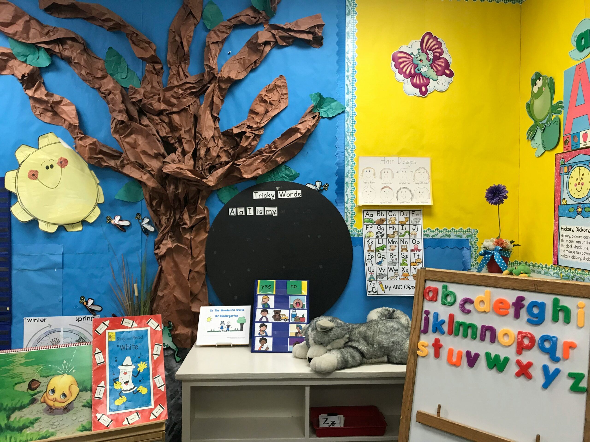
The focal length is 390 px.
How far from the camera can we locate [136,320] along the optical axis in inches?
54.7

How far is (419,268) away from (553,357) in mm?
502

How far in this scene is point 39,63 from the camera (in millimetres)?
1934

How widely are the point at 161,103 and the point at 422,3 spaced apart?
59.2 inches

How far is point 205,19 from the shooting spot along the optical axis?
2.02m

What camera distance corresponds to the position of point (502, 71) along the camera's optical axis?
2158 millimetres

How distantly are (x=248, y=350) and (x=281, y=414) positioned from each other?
0.39 m

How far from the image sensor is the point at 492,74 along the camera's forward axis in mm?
2154

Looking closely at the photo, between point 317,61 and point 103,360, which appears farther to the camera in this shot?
point 317,61

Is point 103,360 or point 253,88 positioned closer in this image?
point 103,360

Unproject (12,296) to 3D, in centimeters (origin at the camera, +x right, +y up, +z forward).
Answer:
(-142, -38, 195)

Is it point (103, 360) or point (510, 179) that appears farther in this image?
point (510, 179)

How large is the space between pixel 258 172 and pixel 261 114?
12.3 inches

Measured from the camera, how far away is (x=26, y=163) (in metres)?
1.94

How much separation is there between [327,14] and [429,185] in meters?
1.07

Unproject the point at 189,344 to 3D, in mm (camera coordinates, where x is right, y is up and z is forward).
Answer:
(-540, -628, 1983)

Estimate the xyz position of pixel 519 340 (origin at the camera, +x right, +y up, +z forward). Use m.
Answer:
(0.69, -0.37, 1.20)

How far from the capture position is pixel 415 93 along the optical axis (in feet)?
6.95

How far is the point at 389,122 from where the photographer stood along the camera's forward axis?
2.11 metres

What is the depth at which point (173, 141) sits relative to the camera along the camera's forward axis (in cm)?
197

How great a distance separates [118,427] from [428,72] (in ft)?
7.06
